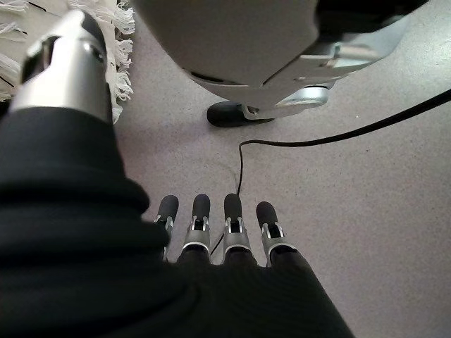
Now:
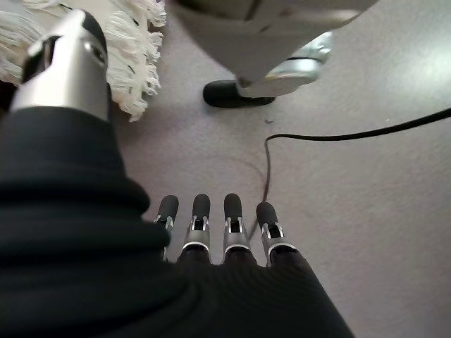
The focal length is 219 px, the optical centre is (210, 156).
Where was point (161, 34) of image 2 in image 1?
[131, 41]
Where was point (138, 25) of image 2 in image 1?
hidden
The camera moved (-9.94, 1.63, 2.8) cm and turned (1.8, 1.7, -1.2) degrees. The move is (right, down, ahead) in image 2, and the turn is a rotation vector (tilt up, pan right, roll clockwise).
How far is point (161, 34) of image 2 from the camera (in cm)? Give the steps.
Match in image 1: (131, 41)
Lens distortion: small
Without the rotation = (131, 41) rotated by (-1.8, -1.7, 1.2) degrees = (127, 47)
Disparity in x = 127 - 161 = -34 px
Pixels from centre = 127 - 210 = -83 px
Depth = (focal length · move right - pixels from centre · move ahead) / disparity = (219 · (-9.94) - (-83) · 2.8) / (-34) = (-2176.86 - (-232.4)) / (-34) = -1944.46 / (-34) = 57.2 cm
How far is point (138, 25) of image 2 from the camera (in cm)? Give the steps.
Match in image 1: hidden, so can't triangulate
Estimated depth ≈ 43.8 cm
